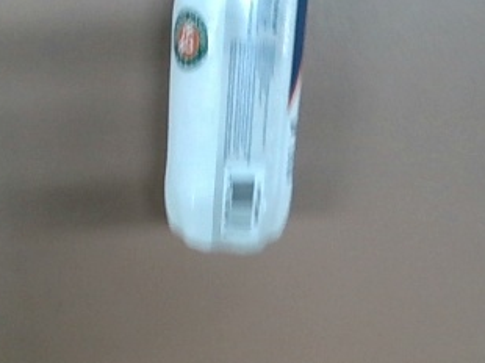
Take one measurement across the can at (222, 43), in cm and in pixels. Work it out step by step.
Actual size ≈ 6.7 cm
Edge pixels: (171, 42), (302, 47)
Apparent size = √((302 - 171)² + (47 - 42)²) = 131 px
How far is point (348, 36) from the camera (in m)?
0.366
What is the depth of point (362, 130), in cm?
38.3
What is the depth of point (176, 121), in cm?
32.5
